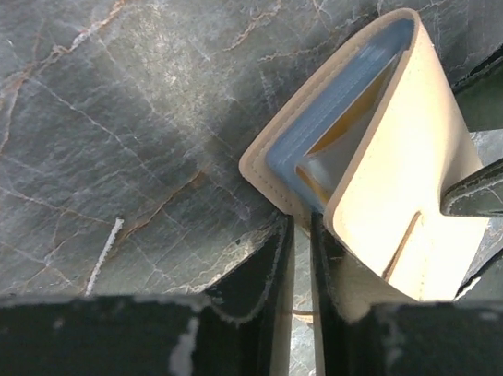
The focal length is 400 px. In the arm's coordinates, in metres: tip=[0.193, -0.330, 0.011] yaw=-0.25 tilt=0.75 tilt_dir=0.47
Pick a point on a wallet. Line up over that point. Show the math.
Wallet: at (361, 151)
Going straight down, the gripper lands at: (293, 217)
Offset right in the picture ≈ 0.004 m
Offset up in the picture ≈ 0.035 m
Picture right, in the arm's axes = (cos(yaw), sin(yaw)) = (cos(-0.25), sin(-0.25)) = (0.969, -0.247)
Picture up, in the arm's axes = (-sin(yaw), cos(yaw)) = (0.247, 0.969)
Move = offset right × picture right + offset up × picture up = 0.004 × (0.969, -0.247) + 0.035 × (0.247, 0.969) = (0.013, 0.033) m
Target = tip + move = (0.193, -0.330) + (0.013, 0.033) = (0.206, -0.297) m
Length of the move = √(0.013² + 0.033²) = 0.035 m
Lined up to begin with (within 0.02 m)? 0.035 ≥ 0.02, so no
